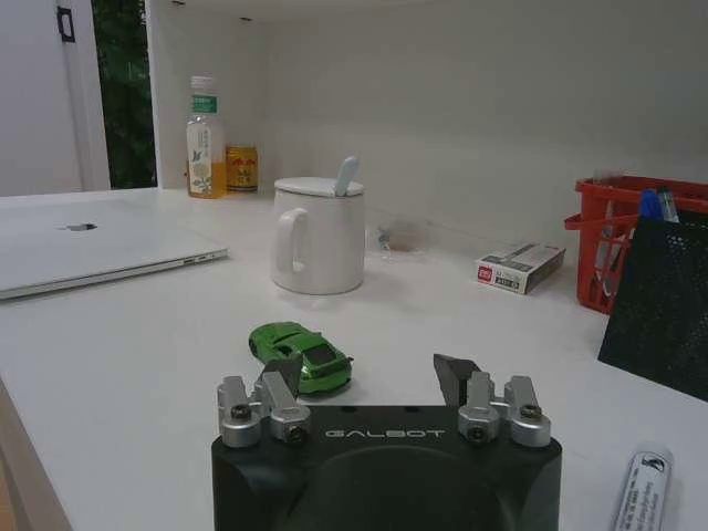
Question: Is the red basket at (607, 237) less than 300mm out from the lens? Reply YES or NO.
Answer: NO

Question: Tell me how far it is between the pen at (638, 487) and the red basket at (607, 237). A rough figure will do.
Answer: approximately 250mm

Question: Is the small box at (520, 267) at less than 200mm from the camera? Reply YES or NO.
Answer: NO

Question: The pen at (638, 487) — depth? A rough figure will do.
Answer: approximately 189mm

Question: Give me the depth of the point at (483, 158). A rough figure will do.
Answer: approximately 623mm

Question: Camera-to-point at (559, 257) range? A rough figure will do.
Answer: approximately 514mm

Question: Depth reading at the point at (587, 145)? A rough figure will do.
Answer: approximately 528mm

